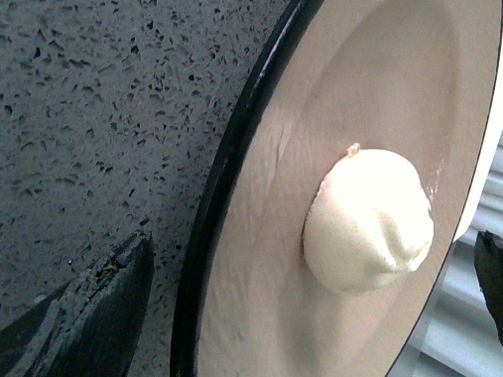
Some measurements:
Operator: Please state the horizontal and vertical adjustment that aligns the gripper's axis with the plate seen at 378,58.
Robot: 3.3 centimetres to the right, 2.4 centimetres up.
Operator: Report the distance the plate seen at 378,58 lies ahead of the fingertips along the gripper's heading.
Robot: 8.0 centimetres.
